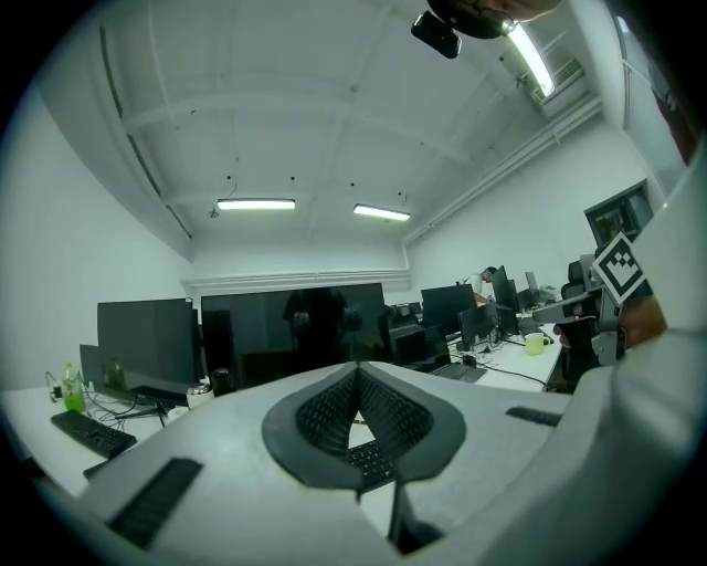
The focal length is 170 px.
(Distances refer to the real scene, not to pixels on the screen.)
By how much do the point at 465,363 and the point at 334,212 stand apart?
11.665ft

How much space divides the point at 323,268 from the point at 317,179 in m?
1.856

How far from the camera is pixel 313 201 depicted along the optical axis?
3072mm

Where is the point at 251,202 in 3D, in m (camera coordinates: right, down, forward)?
(-1.541, -1.172, 2.124)

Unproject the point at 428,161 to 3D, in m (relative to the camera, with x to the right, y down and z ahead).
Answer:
(1.317, -2.165, 2.508)

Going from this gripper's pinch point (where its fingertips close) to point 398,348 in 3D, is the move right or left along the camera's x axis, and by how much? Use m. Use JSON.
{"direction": "right", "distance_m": 0.191}

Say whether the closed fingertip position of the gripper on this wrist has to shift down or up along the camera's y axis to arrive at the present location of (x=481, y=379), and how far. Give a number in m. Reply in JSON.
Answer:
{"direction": "down", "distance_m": 0.352}

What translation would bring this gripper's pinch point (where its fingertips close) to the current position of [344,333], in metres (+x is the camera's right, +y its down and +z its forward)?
(-0.044, 0.119, 0.433)

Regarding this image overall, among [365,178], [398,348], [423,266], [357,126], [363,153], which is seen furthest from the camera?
[423,266]

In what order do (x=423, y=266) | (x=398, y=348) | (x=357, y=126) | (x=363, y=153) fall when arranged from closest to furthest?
(x=398, y=348) → (x=357, y=126) → (x=363, y=153) → (x=423, y=266)

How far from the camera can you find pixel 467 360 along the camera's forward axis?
0.710 m

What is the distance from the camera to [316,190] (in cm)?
290.2

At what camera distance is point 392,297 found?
14.415 feet

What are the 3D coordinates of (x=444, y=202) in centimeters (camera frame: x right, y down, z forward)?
(199.4, -175.8, 327.4)

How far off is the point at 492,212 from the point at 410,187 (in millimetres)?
1683

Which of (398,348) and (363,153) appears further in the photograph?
(363,153)

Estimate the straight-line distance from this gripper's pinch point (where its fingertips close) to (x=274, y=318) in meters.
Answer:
0.456

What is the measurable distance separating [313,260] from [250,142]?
254.4cm

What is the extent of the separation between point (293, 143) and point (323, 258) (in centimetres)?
237.6

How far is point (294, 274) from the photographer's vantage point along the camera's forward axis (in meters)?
3.406

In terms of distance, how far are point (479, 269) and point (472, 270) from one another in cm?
16.2

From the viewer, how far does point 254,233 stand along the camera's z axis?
11.143 feet

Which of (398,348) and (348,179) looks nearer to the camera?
(398,348)

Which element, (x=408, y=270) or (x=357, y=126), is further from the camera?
(x=408, y=270)

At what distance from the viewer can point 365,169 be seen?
262.5cm

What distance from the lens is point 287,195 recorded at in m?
2.844

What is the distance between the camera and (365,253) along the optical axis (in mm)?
4157
